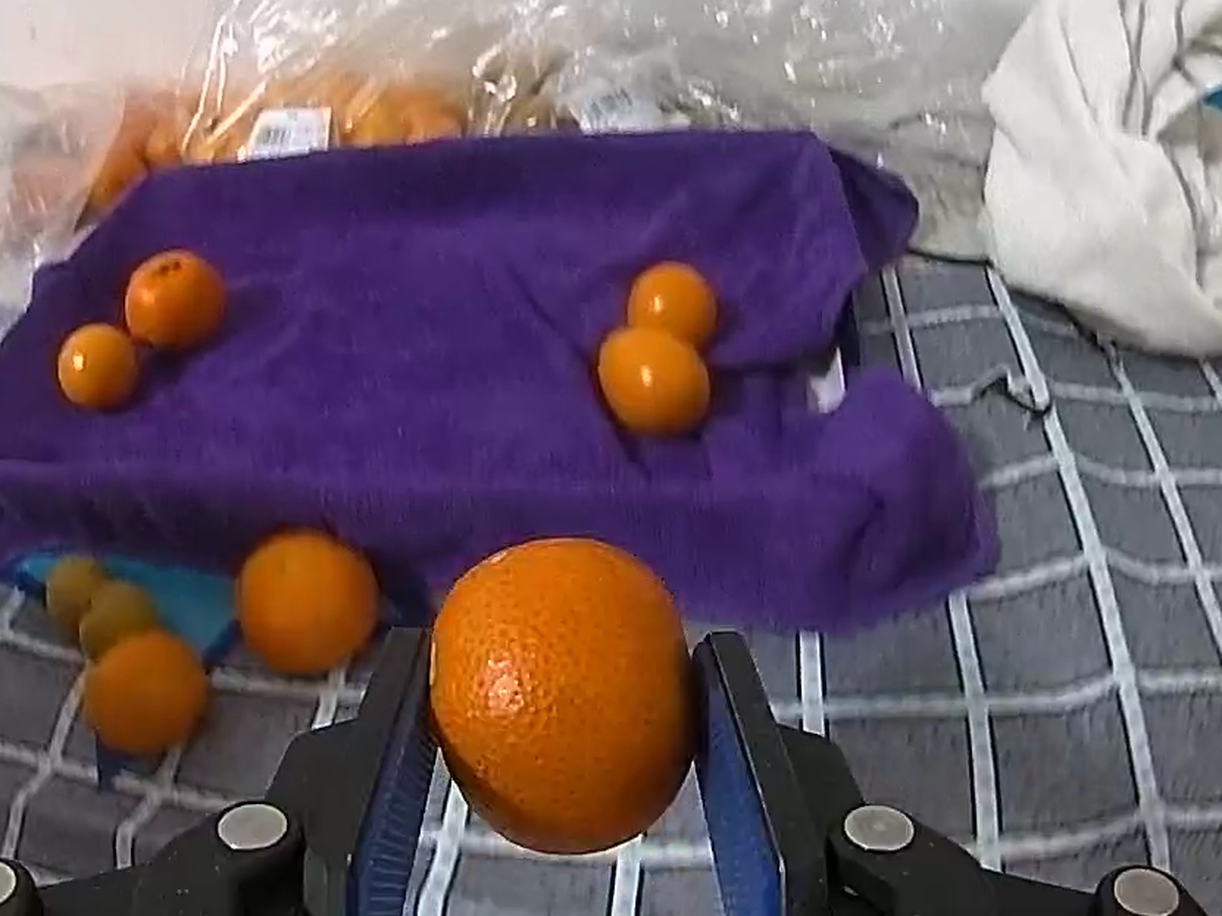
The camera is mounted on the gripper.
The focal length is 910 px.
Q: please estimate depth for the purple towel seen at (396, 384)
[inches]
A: 12.6 inches
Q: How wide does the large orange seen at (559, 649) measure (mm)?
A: 31 millimeters
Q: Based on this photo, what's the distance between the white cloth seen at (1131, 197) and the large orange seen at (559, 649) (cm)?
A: 27.1 centimeters
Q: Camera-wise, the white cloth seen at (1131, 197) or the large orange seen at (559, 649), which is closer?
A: the large orange
